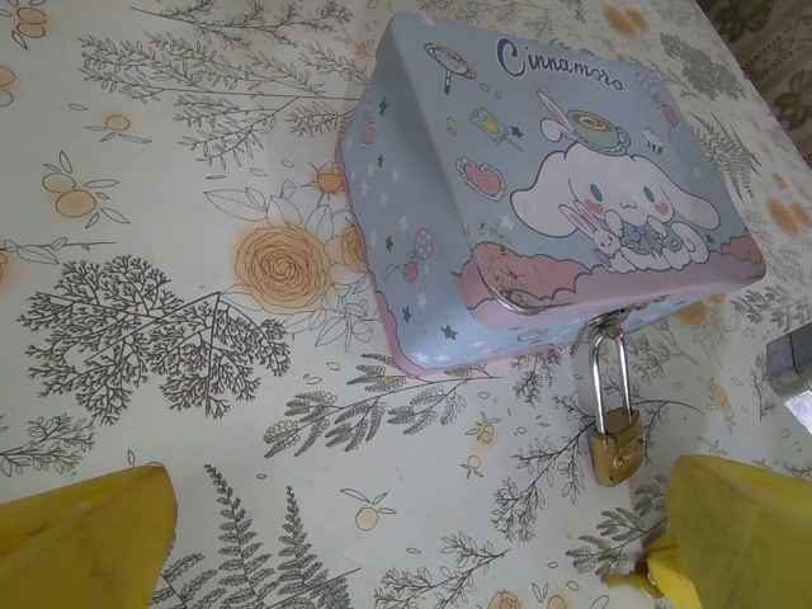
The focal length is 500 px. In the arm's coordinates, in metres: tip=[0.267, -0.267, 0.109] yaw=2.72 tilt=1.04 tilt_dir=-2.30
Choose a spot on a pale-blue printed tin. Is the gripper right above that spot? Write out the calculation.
Pale-blue printed tin: pixel (546, 190)
Where the gripper would land: (294, 530)
Offset right in the picture ≈ 0.062 m
Offset up in the picture ≈ 0.109 m
Picture right, in the arm's axes = (cos(yaw), sin(yaw)) = (cos(2.72), sin(2.72)) = (-0.912, 0.409)
Picture up, in the arm's axes = (-sin(yaw), cos(yaw)) = (-0.409, -0.912)
Move = offset right × picture right + offset up × picture up = 0.062 × (-0.912, 0.409) + 0.109 × (-0.409, -0.912) = (-0.101, -0.074) m
New position = tip + move = (0.267, -0.267) + (-0.101, -0.074) = (0.166, -0.341) m
Length of the move = √((-0.101)² + (-0.074)²) = 0.125 m
Lined up (within 0.02 m)? 0.125 ≥ 0.02, so no
